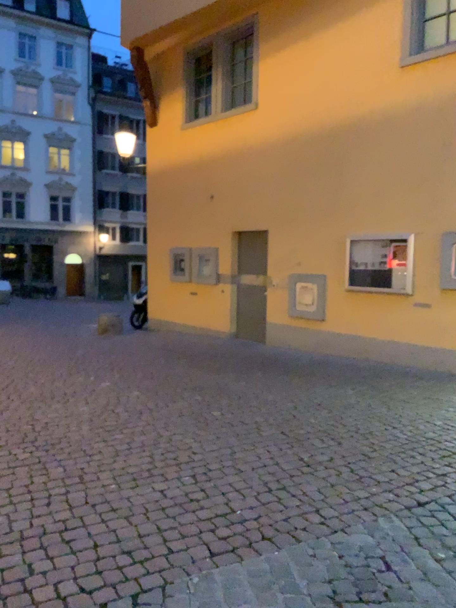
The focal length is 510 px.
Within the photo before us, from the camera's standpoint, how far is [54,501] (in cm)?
291

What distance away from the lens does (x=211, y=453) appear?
3699 mm

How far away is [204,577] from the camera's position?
224 centimetres

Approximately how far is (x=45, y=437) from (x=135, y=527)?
159 centimetres

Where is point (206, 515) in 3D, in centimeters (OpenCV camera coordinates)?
(-11, 120, 278)

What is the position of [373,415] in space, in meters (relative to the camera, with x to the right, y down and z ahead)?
(1.33, 1.08, 4.65)

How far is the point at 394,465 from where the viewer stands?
352 cm

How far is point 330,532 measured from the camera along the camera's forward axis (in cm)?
263

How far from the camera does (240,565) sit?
7.64 feet

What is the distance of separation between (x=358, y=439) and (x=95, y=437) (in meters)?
2.08

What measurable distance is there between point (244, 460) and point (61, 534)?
140cm

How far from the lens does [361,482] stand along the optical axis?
3.24 meters

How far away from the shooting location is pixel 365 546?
250cm

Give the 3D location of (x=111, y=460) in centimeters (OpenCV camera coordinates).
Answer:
(-80, 113, 351)

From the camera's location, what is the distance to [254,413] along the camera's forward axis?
4711 millimetres
